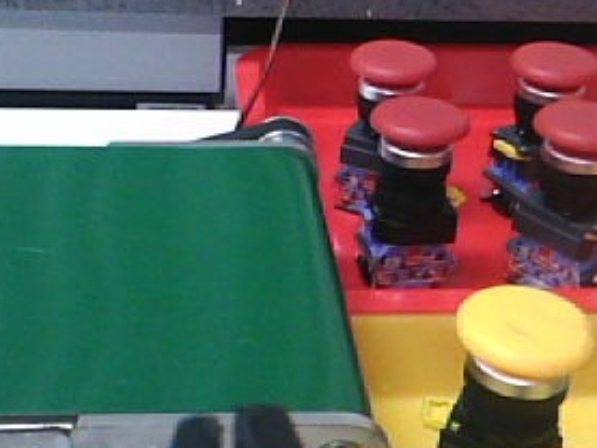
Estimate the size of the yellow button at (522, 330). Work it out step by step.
Real size ≈ 3.6 cm
Edges: (460, 310), (589, 353)
Size in pixels = sqrt((589 - 460)^2 + (353 - 310)^2) = 136 px
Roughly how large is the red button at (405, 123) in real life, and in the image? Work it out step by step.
Real size ≈ 3.7 cm
Edges: (371, 123), (468, 123)
Size in pixels = 468 - 371 = 97 px
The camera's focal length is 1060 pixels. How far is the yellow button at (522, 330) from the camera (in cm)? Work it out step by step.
Distance from the camera = focal length * real size / size in pixels = 1060 * 3.6 / 136 = 28.1 cm
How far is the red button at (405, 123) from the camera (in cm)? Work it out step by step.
Distance from the camera = focal length * real size / size in pixels = 1060 * 3.7 / 97 = 40.4 cm
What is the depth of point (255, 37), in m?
0.580
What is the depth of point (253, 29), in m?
0.577
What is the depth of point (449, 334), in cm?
37.8
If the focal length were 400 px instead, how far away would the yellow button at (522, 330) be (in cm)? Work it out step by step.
Distance from the camera = focal length * real size / size in pixels = 400 * 3.6 / 136 = 10.6 cm
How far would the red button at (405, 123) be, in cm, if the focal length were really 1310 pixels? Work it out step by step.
Distance from the camera = focal length * real size / size in pixels = 1310 * 3.7 / 97 = 50.0 cm
